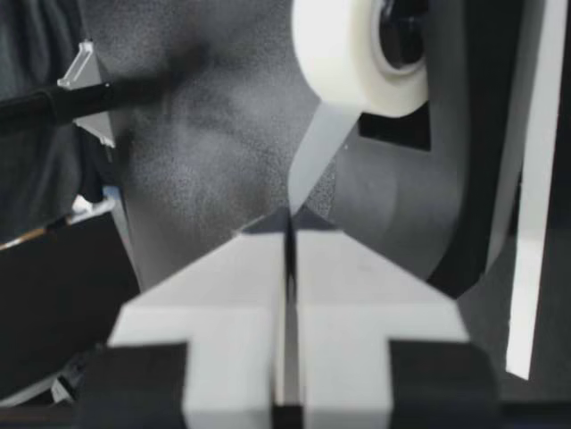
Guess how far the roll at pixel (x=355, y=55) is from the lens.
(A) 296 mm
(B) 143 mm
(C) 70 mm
B
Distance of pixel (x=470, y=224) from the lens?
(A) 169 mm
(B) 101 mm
A
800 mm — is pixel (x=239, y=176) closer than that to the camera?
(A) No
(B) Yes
B
